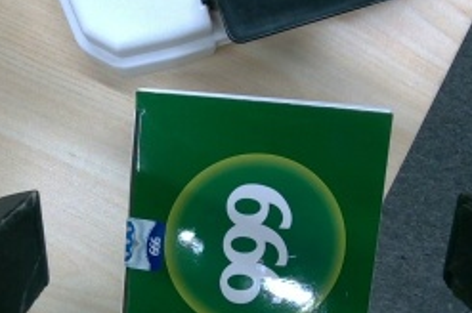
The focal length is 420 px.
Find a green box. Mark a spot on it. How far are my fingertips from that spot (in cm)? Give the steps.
Where the fingertips would meet: at (240, 201), depth ≈ 11.2 cm
Green box: at (260, 170), depth ≈ 12.0 cm
Forward = object depth − fingertip depth = 12.0 − 11.2 = 0.8 cm
Right of the fingertips ≈ 0.7 cm
Down from the fingertips ≈ -0.8 cm
Distance = √(forward² + right² + down²) = √(0.8² + 0.7² + (-0.8)²) = 1.3 cm
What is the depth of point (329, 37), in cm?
19.2
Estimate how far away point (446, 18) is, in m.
0.193
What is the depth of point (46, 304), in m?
0.201
